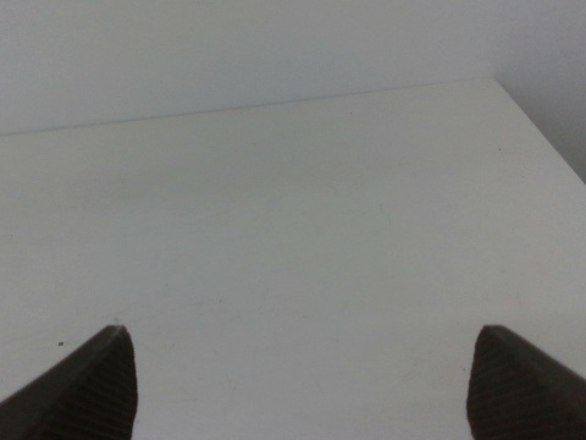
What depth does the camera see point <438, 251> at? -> 0.376 meters
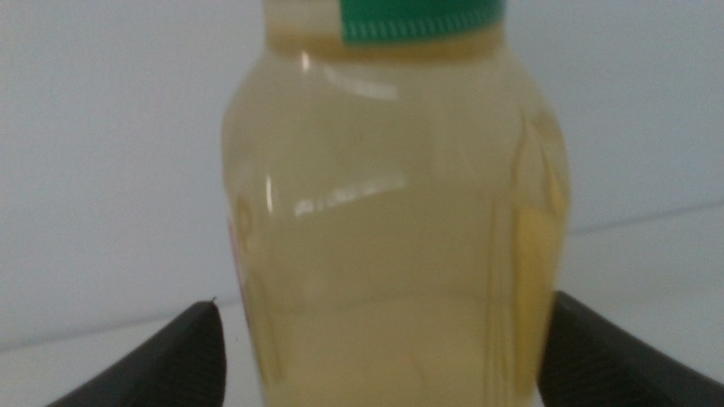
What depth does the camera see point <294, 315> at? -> 0.259 meters
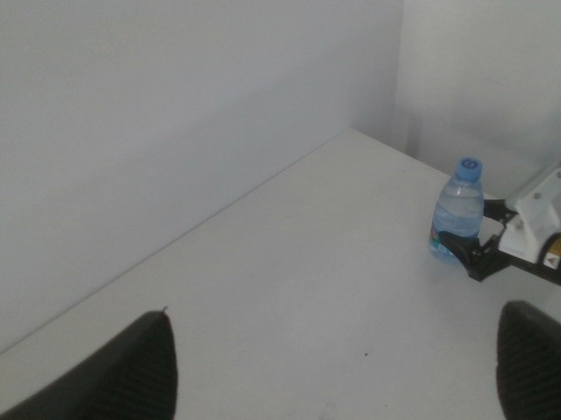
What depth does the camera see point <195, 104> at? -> 0.720 meters
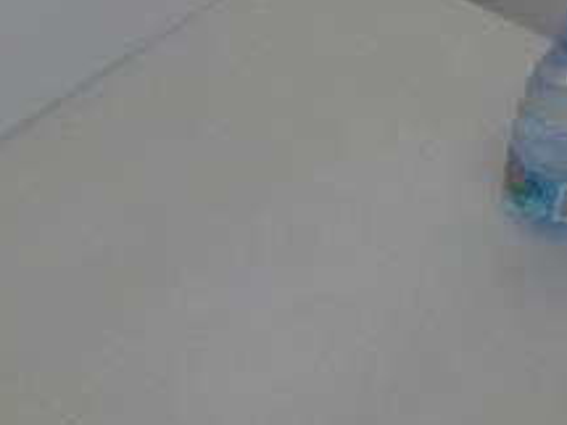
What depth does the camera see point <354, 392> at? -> 0.697 meters
